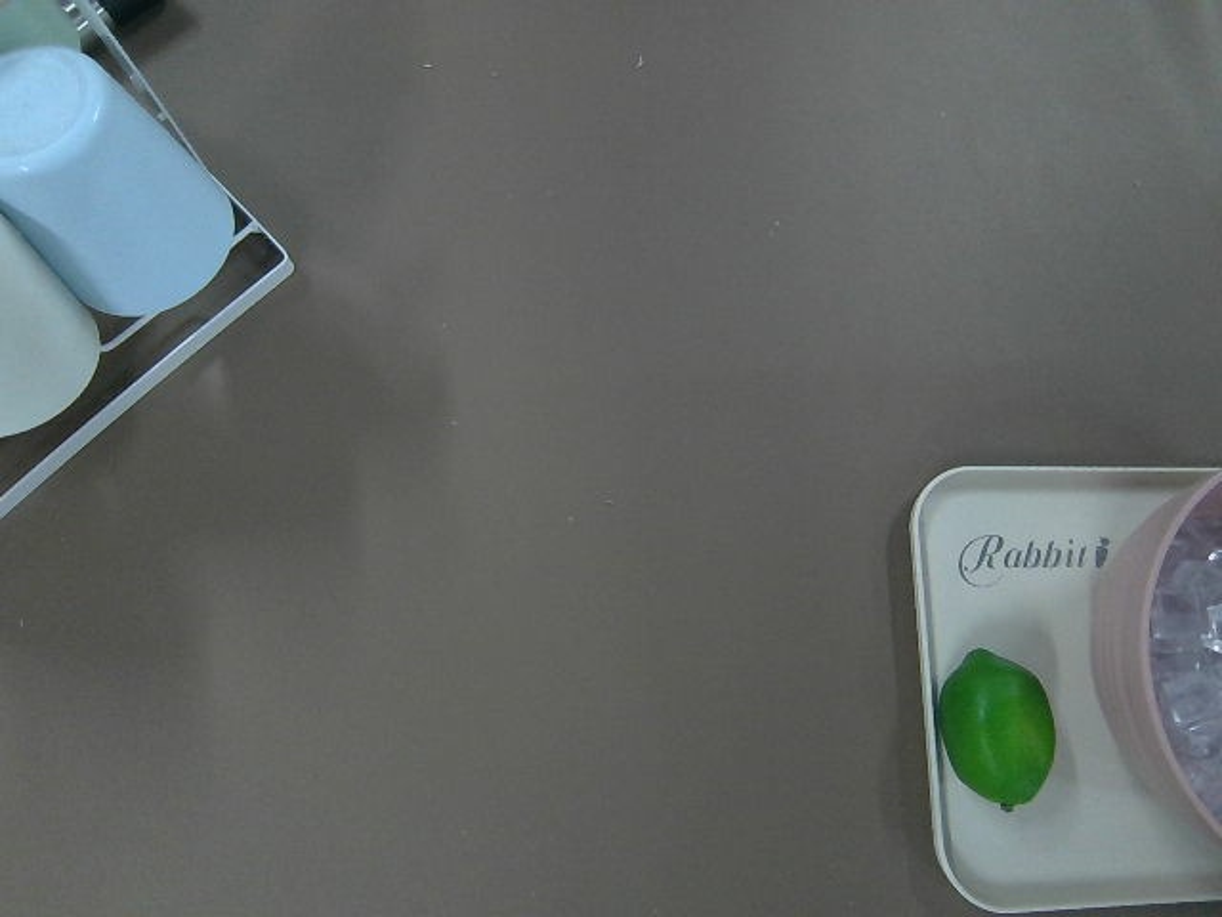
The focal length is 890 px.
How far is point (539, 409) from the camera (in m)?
0.464
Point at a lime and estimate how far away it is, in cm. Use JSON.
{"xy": [995, 715], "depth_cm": 41.4}
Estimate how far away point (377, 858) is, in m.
0.417
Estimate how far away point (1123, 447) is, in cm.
49.7
